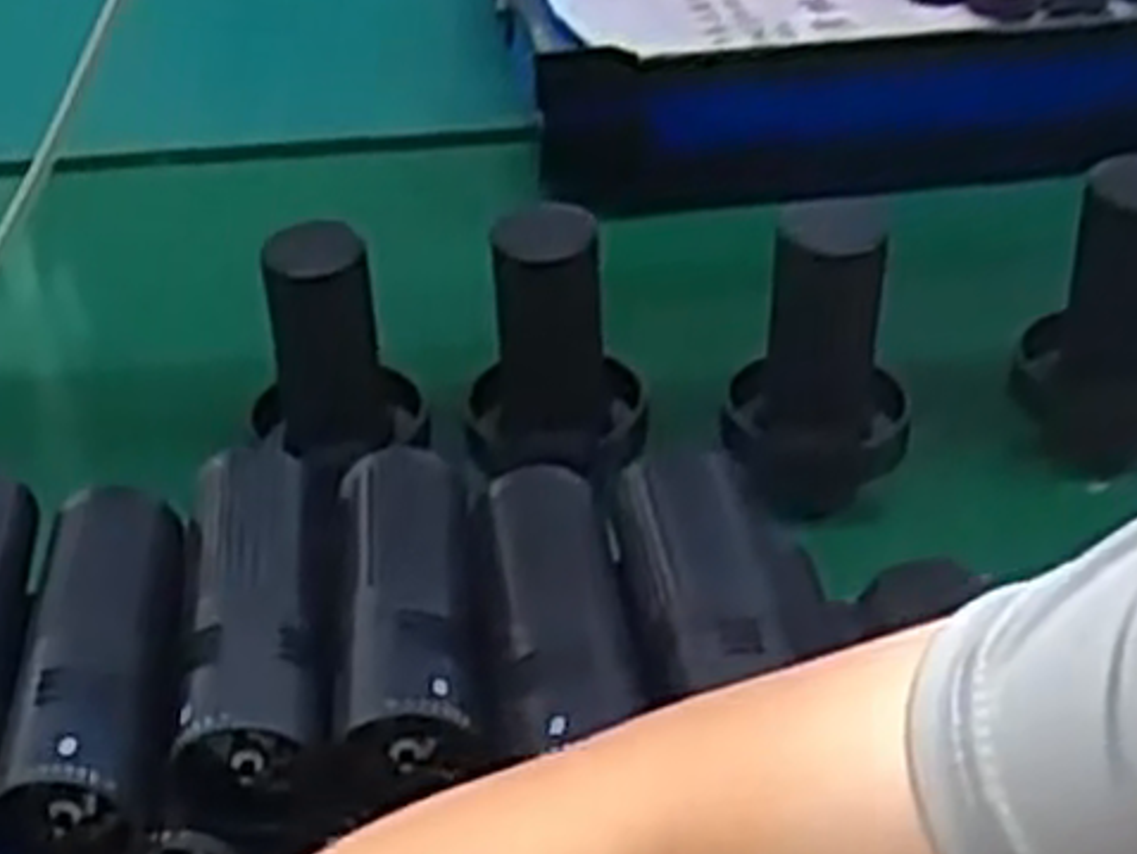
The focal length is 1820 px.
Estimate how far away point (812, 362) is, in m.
0.926
